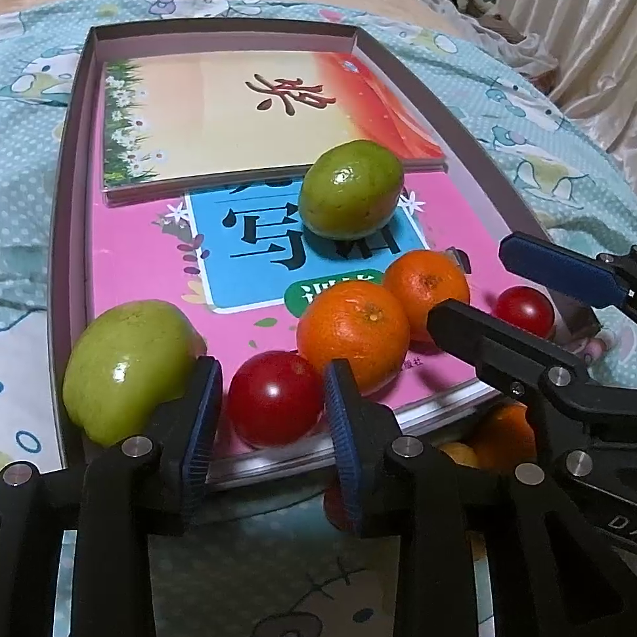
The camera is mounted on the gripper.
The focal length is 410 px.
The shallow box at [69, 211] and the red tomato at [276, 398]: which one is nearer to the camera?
red tomato

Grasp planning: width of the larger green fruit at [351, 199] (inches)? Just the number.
1.7

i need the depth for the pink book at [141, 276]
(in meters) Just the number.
0.164

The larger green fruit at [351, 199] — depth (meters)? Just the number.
0.164

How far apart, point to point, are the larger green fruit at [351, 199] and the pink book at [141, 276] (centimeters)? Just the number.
9.3

